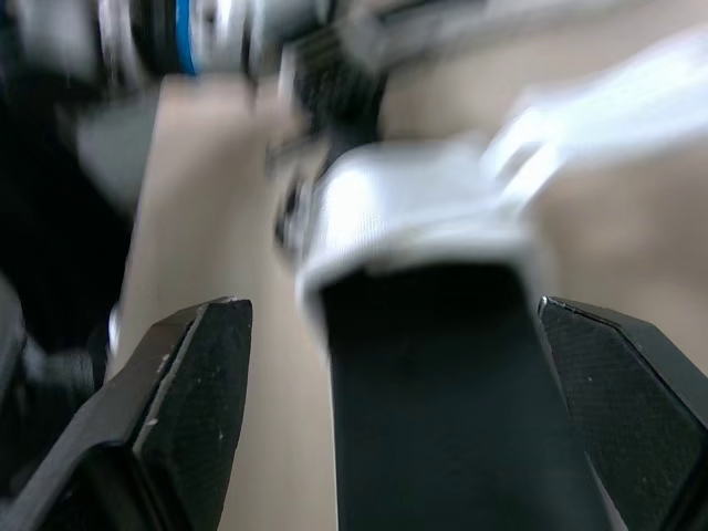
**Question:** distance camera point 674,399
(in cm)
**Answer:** 6.0 centimetres

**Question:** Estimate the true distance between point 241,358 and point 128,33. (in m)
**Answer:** 0.257 metres

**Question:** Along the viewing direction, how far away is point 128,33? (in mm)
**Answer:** 260 millimetres

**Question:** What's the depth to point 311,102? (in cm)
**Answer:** 21.6 centimetres

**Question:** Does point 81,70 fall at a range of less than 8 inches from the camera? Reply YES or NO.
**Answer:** NO

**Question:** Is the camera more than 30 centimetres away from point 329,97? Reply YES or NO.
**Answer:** NO

